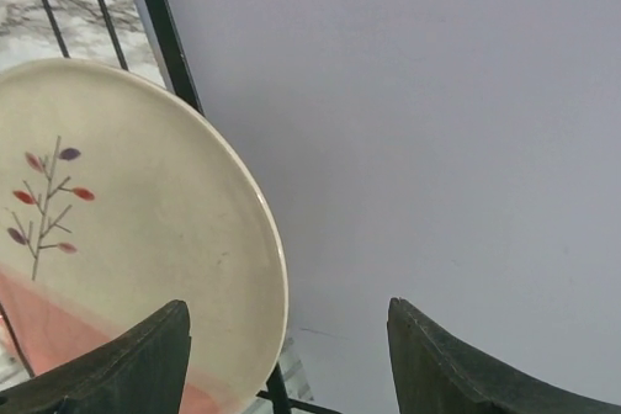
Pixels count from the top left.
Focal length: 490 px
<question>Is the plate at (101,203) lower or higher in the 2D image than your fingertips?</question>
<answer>Higher.</answer>
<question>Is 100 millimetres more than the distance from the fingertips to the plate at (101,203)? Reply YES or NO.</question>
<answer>NO.</answer>
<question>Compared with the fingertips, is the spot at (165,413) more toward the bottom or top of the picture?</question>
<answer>Bottom.</answer>
